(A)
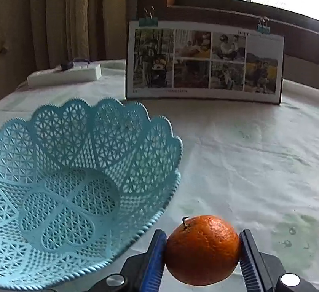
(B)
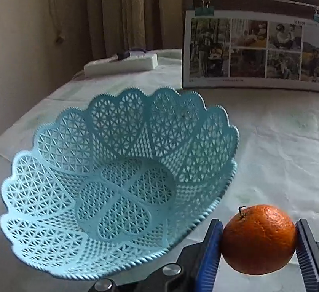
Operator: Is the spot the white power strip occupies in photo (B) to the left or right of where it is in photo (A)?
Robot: right
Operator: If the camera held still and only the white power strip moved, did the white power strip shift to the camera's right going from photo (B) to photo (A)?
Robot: no
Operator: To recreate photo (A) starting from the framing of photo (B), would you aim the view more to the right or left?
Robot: right
